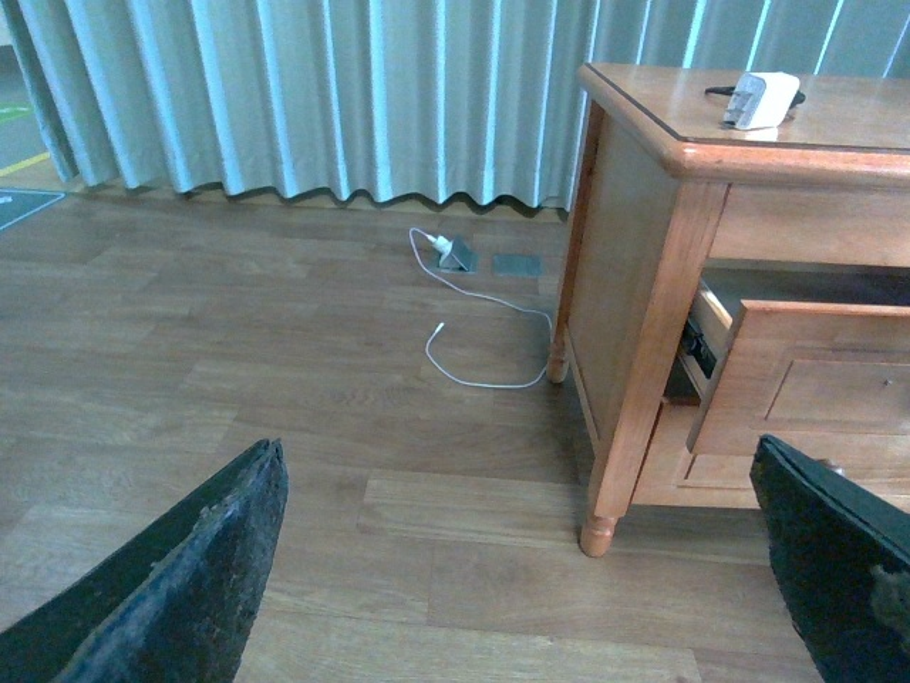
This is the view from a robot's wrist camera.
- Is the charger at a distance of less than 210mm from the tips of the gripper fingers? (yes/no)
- no
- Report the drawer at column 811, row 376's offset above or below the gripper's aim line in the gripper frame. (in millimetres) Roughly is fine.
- Shift 166mm down.
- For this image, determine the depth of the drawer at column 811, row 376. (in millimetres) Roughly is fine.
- Looks like 435mm.
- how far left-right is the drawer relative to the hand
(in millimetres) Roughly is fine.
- Probably 267mm to the right.
